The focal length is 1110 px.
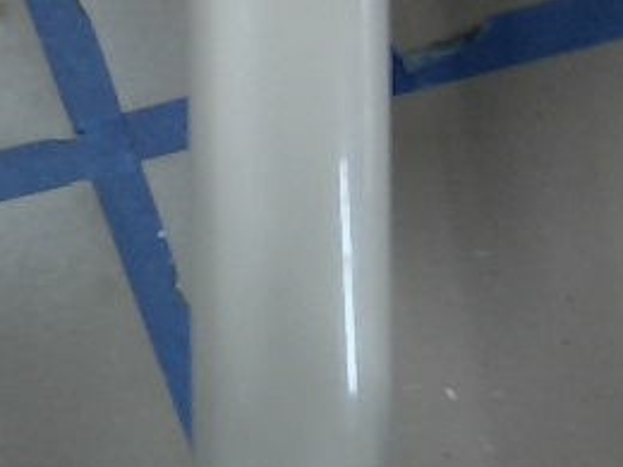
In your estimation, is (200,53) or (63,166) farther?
(63,166)

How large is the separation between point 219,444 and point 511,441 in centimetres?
11.7

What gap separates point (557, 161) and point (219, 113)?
0.326ft

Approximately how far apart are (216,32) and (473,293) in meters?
0.111

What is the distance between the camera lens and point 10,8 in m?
0.186

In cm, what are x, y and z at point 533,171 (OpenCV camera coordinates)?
(3.9, -1.1, 20.4)

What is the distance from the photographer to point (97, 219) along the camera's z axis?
0.675 ft

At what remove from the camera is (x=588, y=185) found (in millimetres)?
206

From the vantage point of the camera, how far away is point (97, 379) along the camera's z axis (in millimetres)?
222

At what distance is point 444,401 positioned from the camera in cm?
22.7

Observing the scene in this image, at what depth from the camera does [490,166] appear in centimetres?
20.4

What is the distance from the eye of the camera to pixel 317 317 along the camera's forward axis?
0.122m

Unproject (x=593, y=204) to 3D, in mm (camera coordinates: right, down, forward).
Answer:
(51, -5, 208)

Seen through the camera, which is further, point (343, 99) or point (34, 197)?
point (34, 197)

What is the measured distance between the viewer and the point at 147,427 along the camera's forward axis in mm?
228

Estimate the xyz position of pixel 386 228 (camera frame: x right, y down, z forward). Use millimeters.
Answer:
(8, -1, 124)

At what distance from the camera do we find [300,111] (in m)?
0.118

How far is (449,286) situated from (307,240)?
9.8 cm

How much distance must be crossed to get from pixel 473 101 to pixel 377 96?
8.1 cm

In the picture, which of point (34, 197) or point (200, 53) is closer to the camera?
point (200, 53)
